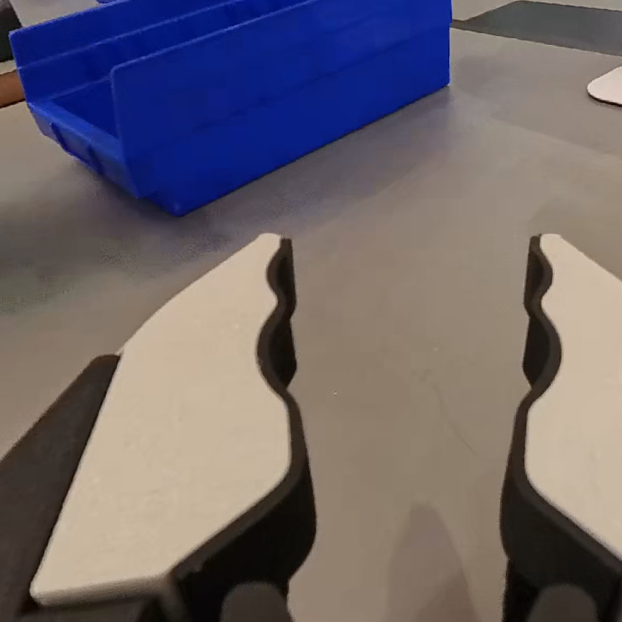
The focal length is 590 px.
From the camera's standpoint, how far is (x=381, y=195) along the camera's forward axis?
0.372 metres

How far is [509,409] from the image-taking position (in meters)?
0.219

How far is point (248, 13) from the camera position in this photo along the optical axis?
57.3 centimetres

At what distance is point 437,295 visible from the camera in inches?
11.17

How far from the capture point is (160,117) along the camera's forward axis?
36.5 cm

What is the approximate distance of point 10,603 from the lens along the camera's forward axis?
67mm

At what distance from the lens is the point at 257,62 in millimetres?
381

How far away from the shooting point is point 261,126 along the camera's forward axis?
408 mm
